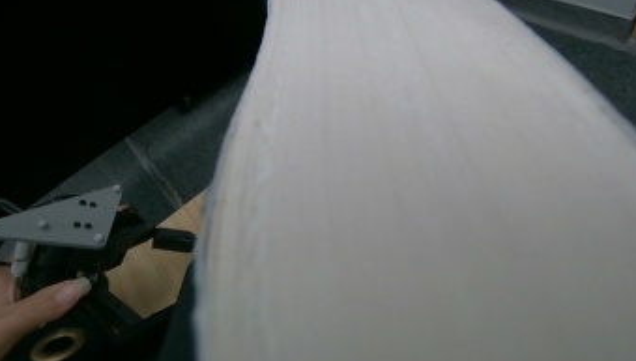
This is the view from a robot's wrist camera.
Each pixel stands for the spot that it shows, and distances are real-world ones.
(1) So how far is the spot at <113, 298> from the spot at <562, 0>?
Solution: About 161cm apart.
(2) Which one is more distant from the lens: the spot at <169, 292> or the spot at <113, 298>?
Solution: Probably the spot at <169, 292>.
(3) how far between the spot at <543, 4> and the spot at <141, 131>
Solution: About 157cm apart.
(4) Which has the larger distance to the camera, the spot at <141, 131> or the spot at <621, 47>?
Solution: The spot at <141, 131> sits farther back.
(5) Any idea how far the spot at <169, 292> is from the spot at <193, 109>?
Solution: The distance is about 129cm.
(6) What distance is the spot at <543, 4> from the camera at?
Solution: I'd say 141cm.
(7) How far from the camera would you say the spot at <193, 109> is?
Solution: Its depth is about 161cm.
